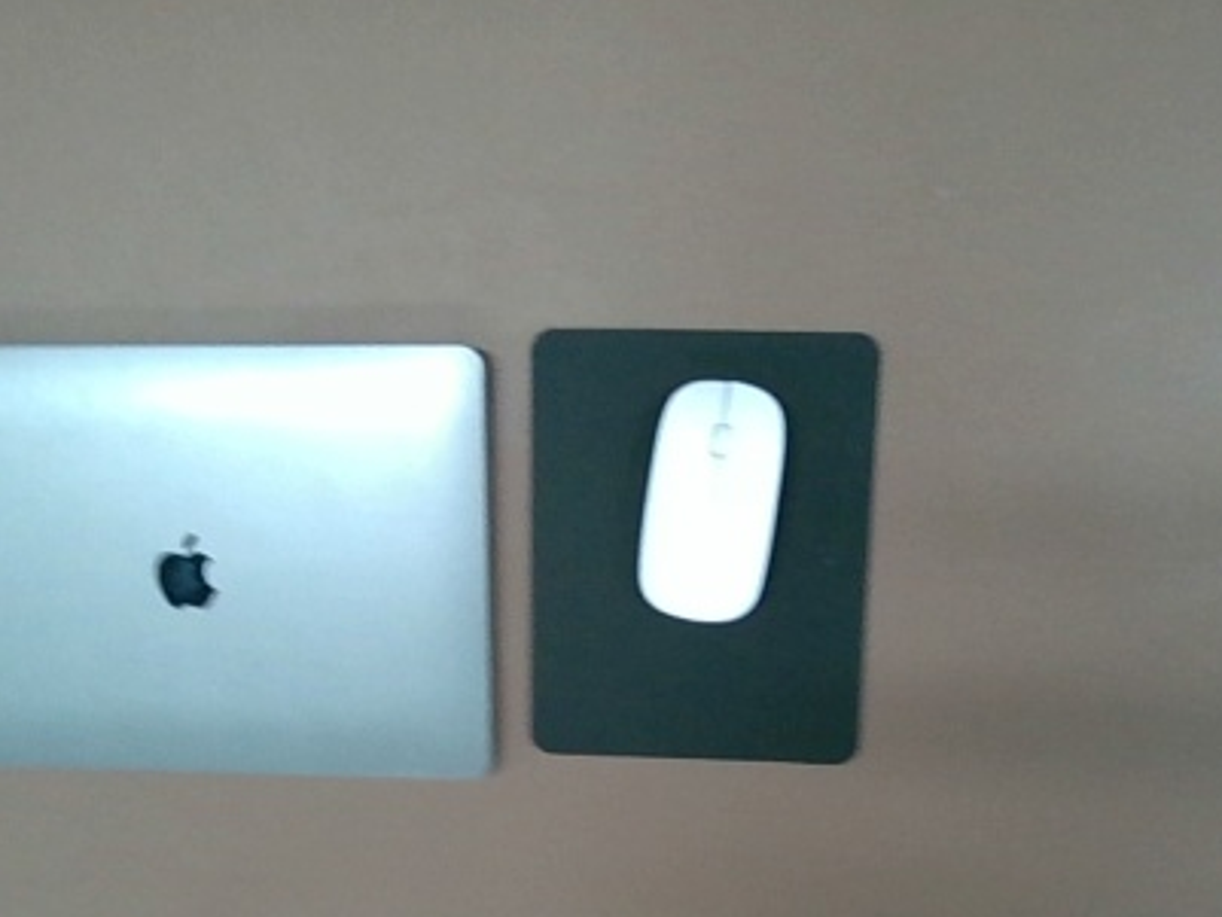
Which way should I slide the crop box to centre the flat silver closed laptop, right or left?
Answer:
Left
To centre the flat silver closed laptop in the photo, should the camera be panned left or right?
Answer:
Left
